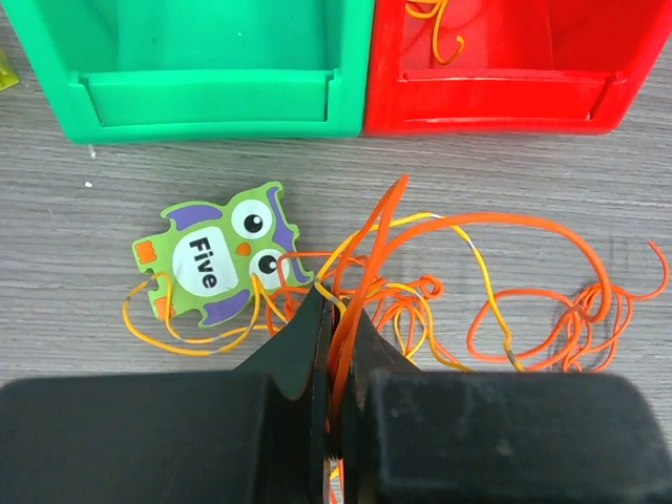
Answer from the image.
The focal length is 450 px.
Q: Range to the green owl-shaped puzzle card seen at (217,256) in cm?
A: 19.7 centimeters
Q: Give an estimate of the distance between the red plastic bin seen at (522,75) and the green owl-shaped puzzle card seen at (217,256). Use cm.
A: 15.0 centimeters
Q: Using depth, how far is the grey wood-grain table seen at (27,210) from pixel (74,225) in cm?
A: 2.1 centimeters
